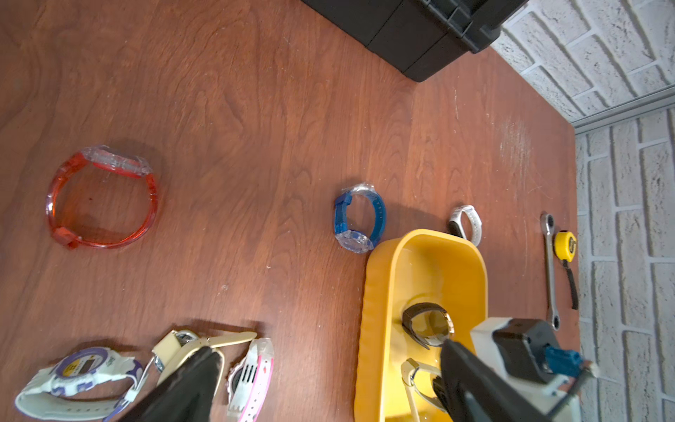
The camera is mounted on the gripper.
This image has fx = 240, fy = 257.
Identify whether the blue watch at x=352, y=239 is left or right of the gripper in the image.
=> right
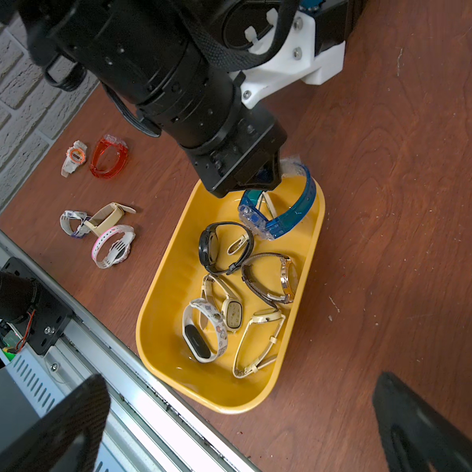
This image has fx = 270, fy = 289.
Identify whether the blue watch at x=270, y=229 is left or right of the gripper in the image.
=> right
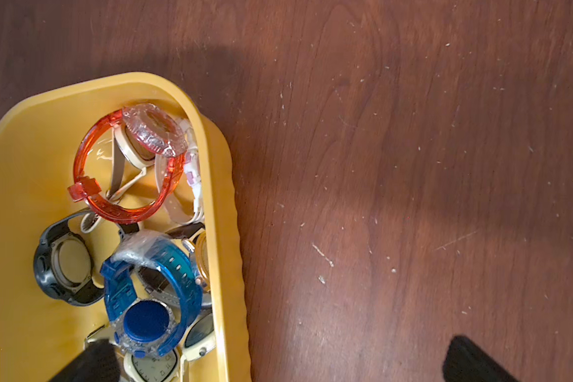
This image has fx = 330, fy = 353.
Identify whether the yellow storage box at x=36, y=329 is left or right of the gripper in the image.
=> left
